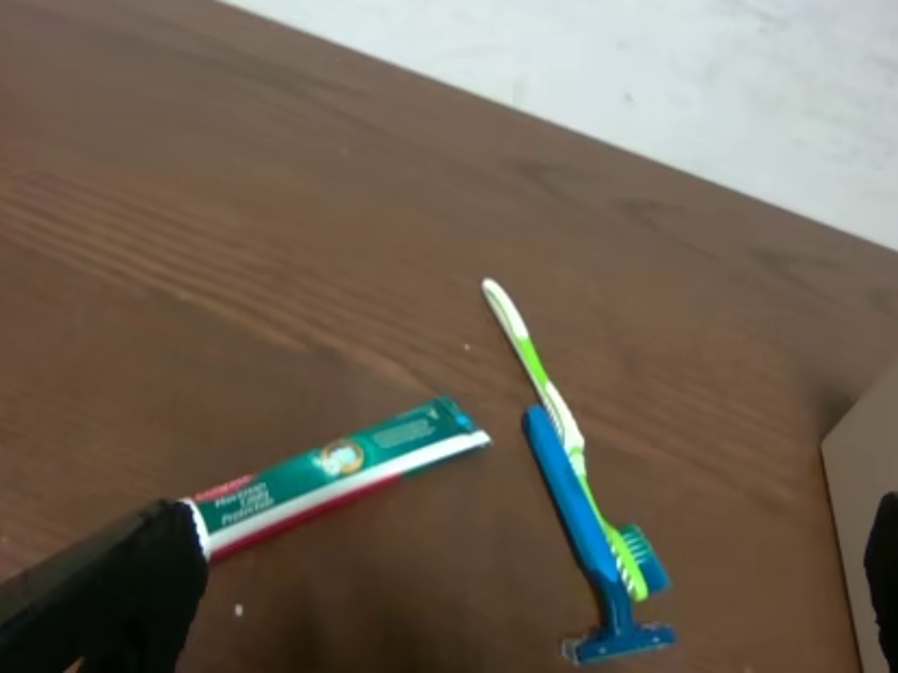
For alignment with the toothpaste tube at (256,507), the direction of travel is left.
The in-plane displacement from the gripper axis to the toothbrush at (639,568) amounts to 5 centimeters right and 15 centimeters down.
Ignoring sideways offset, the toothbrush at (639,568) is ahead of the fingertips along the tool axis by 13 centimeters.
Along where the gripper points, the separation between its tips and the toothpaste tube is 11 centimeters.
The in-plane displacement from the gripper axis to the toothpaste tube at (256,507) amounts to 9 centimeters left and 10 centimeters down.
